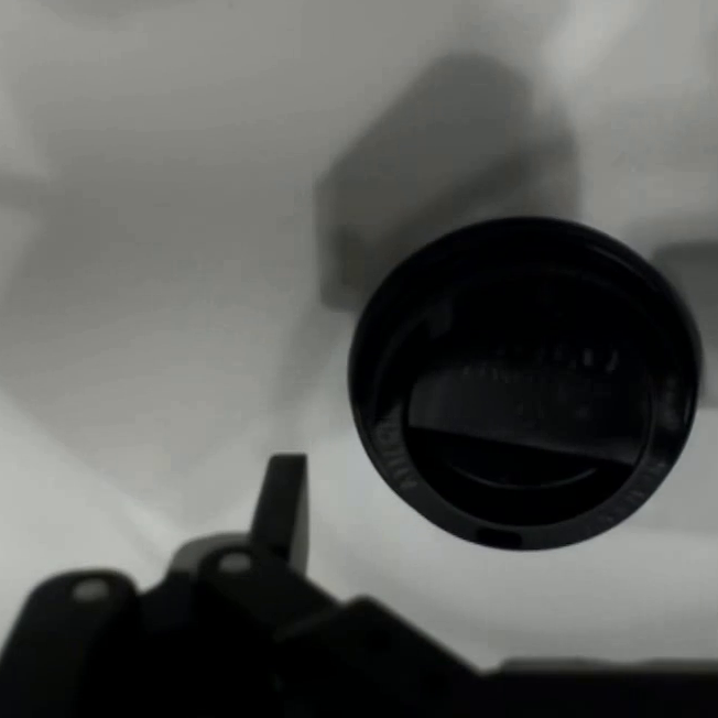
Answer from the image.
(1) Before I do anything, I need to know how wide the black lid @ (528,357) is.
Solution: 75 millimetres wide.
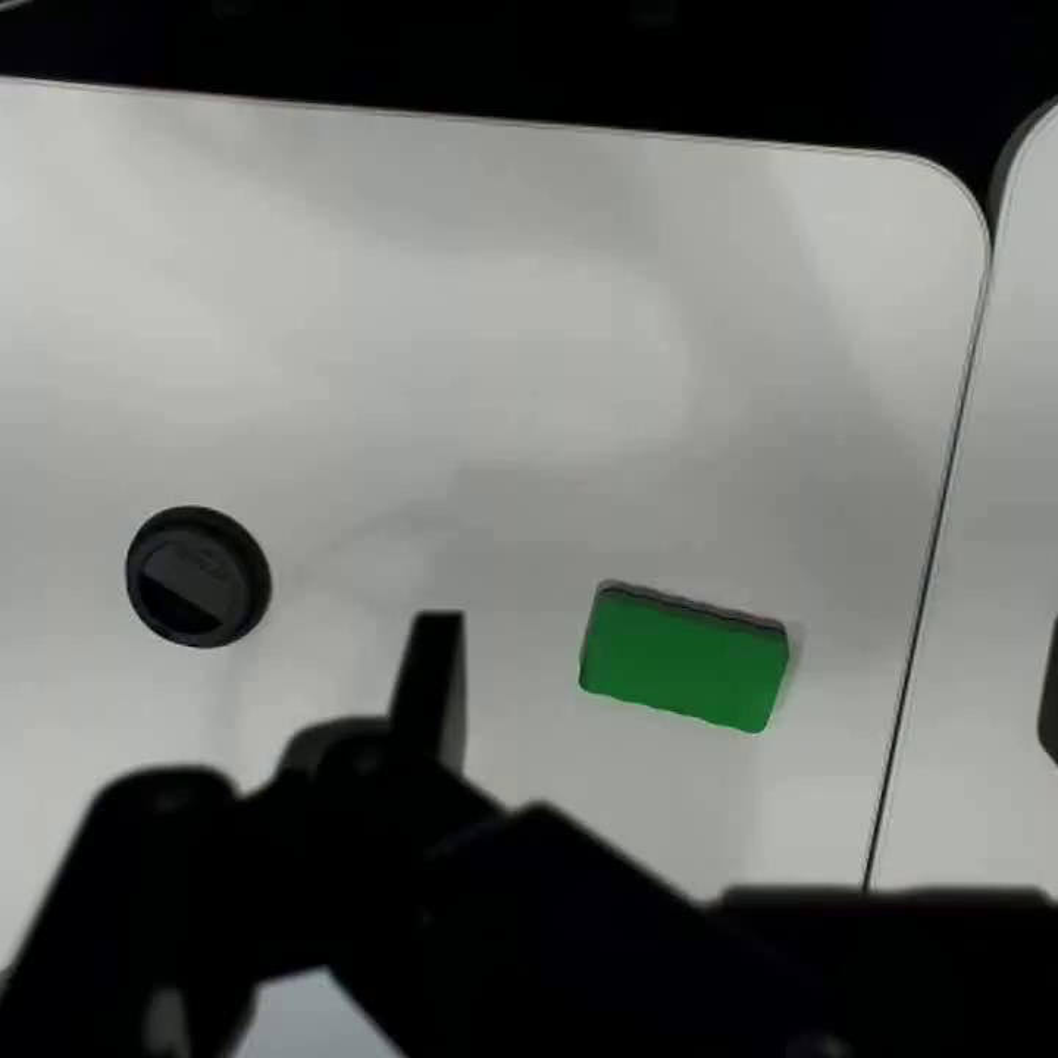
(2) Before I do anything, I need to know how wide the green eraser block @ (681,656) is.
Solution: 61 millimetres wide.
